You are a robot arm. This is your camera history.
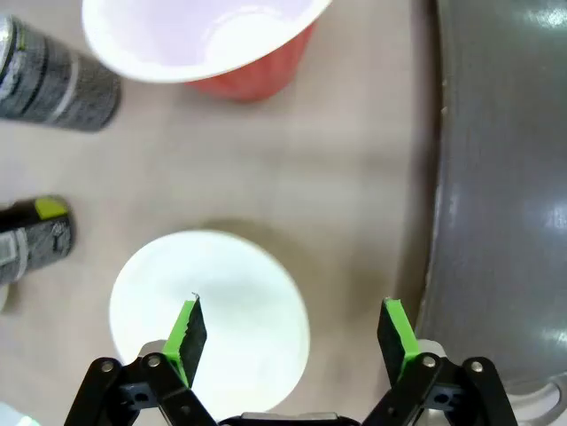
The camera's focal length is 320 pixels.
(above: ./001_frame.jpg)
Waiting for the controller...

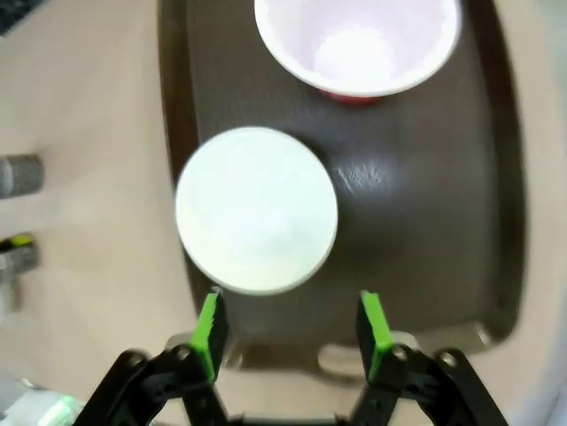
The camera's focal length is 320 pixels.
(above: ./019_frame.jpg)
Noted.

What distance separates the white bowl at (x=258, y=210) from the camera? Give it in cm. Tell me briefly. The distance between the lens and the white bowl at (x=258, y=210) is 21.0 centimetres.
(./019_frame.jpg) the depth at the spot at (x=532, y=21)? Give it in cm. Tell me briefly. The spot at (x=532, y=21) lies at roughly 19.3 centimetres from the camera.
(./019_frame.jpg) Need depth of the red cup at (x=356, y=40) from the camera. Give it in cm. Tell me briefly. Seen from the camera, the red cup at (x=356, y=40) lies at a depth of 22.5 centimetres.
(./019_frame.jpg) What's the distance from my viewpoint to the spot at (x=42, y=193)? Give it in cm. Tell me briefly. The depth of the spot at (x=42, y=193) is 31.2 centimetres.
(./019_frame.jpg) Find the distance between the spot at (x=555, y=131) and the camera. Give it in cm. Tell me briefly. Measured from the camera, the spot at (x=555, y=131) is 21.0 centimetres away.
